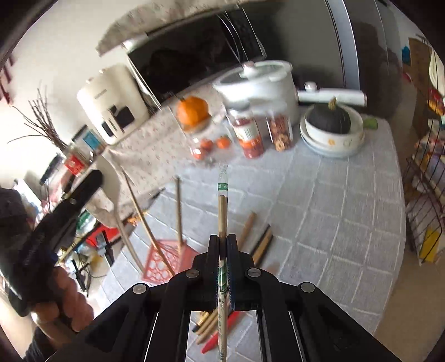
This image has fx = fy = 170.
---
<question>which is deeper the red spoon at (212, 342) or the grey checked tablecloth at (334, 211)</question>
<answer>The grey checked tablecloth</answer>
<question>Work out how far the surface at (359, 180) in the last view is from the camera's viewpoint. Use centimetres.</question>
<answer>27.6 centimeters</answer>
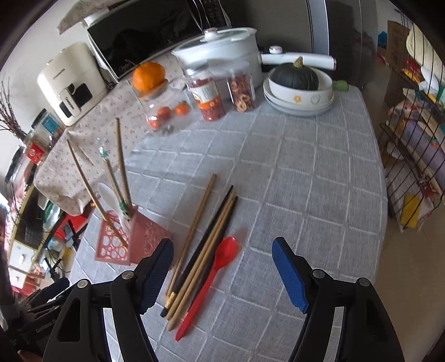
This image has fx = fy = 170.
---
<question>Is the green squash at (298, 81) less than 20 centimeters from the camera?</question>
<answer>No</answer>
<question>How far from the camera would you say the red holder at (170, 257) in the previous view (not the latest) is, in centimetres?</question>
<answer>26.5 centimeters</answer>
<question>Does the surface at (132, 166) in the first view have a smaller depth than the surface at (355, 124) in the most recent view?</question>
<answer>No</answer>
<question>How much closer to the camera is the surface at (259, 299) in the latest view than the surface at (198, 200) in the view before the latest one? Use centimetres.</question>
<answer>22.2 centimeters</answer>
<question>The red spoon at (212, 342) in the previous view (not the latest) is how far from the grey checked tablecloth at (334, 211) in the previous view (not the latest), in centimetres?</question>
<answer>31.9 centimeters</answer>
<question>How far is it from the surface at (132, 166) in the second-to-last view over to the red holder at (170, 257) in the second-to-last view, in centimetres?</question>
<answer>51.0 centimeters</answer>
